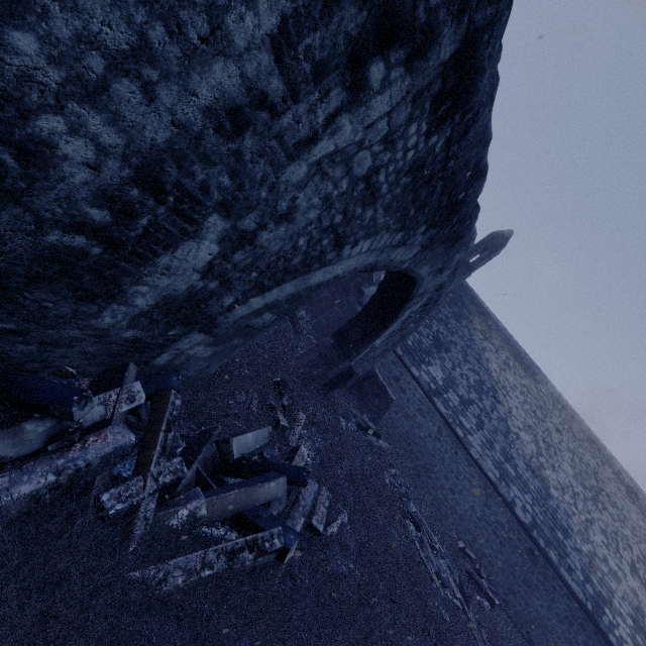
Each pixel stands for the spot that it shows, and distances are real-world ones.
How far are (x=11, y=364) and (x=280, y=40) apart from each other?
7.90 feet

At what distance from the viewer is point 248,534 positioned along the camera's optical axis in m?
3.24

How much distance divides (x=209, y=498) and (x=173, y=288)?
6.11 feet

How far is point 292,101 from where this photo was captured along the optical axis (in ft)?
5.41

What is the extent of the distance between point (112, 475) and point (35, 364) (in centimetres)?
111

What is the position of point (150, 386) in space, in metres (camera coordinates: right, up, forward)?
(-1.64, -0.60, 3.09)

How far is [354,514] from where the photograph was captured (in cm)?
589

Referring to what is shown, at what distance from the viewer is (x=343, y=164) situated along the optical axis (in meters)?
2.36

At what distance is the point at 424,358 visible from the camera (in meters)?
15.1

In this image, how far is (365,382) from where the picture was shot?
40.8 feet

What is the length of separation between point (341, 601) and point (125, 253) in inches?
174

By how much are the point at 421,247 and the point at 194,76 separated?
145 inches

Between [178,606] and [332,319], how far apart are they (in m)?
13.3

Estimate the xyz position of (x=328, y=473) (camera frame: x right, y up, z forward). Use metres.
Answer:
(0.10, -2.60, 5.57)

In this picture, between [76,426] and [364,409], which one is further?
[364,409]

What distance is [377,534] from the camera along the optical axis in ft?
20.0

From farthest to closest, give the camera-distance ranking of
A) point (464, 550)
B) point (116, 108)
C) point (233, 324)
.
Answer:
point (464, 550) → point (233, 324) → point (116, 108)

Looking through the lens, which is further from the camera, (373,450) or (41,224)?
(373,450)

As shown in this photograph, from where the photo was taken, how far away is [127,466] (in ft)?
9.27

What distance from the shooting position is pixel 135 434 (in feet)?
9.16

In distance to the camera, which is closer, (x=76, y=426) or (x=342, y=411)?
(x=76, y=426)

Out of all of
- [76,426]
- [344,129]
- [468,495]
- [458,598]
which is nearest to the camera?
[344,129]

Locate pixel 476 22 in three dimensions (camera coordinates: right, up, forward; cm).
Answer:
(90, 175, 188)
